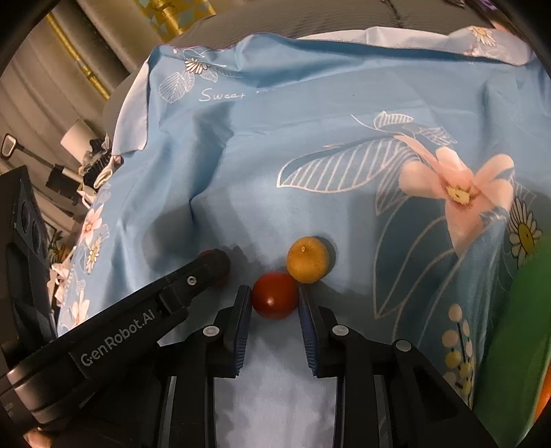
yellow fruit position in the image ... (307, 259)
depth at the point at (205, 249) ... 16.7 cm
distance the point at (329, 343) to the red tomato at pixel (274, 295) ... 4.5 cm
